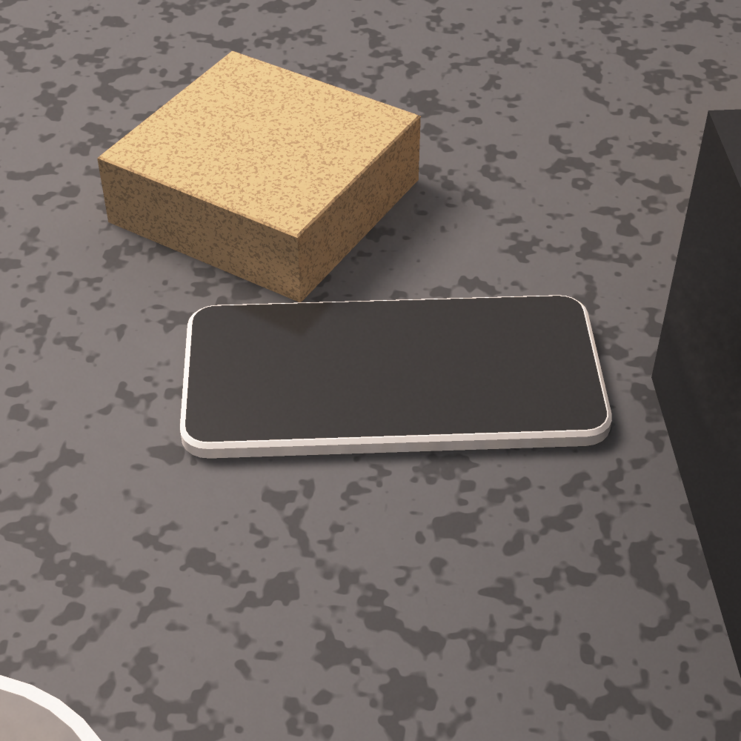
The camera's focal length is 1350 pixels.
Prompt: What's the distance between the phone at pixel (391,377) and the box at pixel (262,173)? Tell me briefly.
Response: Approximately 106mm.

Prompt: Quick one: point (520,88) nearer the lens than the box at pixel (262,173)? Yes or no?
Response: no

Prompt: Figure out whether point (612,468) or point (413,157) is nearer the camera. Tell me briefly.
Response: Going with point (612,468).

